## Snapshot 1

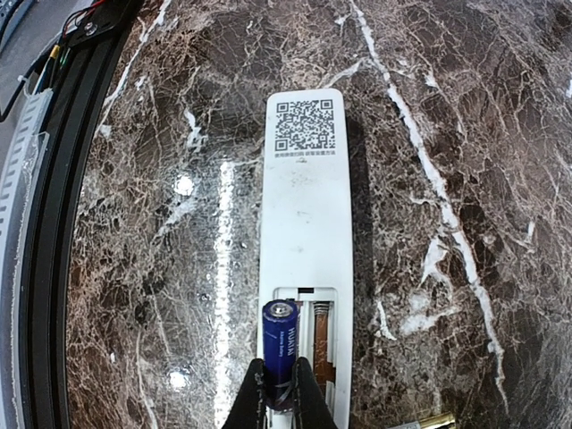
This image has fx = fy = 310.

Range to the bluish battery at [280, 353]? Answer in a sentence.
The range from the camera to the bluish battery at [280, 353] is 3.2 inches.
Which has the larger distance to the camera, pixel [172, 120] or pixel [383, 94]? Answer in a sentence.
Of pixel [172, 120] and pixel [383, 94], the one farther from the camera is pixel [172, 120].
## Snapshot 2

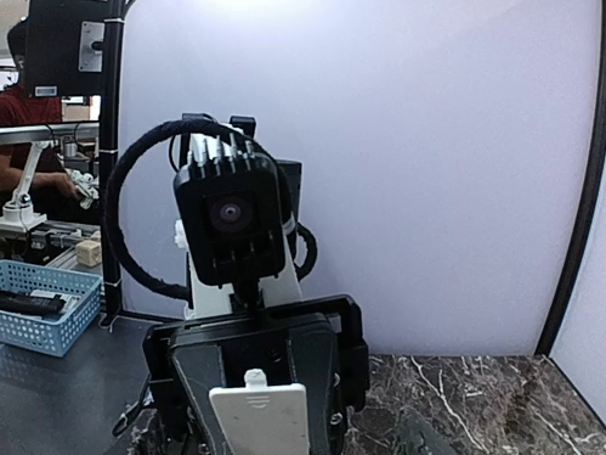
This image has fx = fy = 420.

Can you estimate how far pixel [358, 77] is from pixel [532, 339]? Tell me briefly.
The Euclidean distance from pixel [532, 339] to pixel [358, 77] measures 29.4 inches.
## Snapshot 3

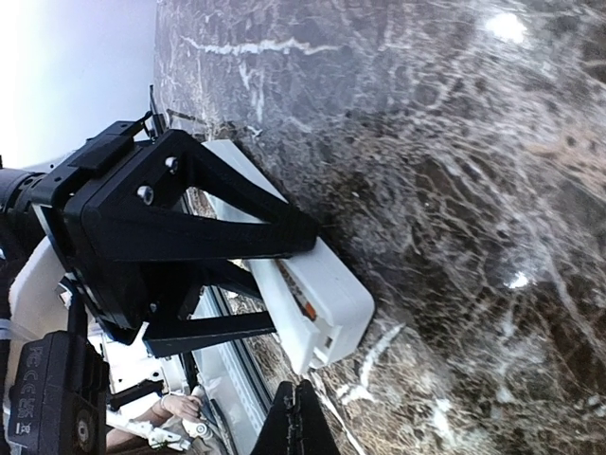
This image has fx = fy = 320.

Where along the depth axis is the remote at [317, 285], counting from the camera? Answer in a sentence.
By my estimate, the remote at [317, 285] is 4.3 inches from the camera.
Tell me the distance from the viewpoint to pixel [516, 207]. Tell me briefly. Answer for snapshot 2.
The z-distance from the camera to pixel [516, 207] is 31.8 inches.
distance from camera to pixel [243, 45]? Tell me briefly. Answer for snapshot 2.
Looking through the camera, pixel [243, 45] is about 27.4 inches away.
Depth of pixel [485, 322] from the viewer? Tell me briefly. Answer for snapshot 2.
The camera sees pixel [485, 322] at a depth of 34.6 inches.
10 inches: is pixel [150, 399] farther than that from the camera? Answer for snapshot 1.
nope
